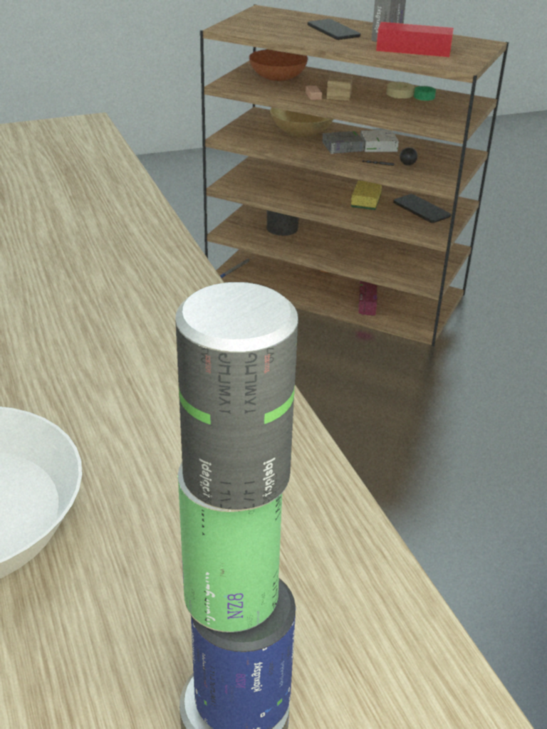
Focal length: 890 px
**hey which is further back, the surface at (174, 447) or the can @ (229, 562)
1) the surface at (174, 447) 2) the can @ (229, 562)**
1

**From where this photo was taken, how far away is the surface at (354, 347)?
1) 223.4 cm 2) 128.5 cm**
1

**please estimate depth for the surface at (73, 448)
1) 42.9 cm 2) 90.3 cm**
2

**Are the camera and the surface at (84, 314) separated by more than 48 cm?
1) Yes 2) No**
1

**Is the surface at (21, 501) more remote from the camera than the surface at (209, 718)?
1) No 2) Yes**
2

**Work out how far the surface at (21, 501) is from the can @ (229, 562).
1) 40.7 cm 2) 63.5 cm**
1

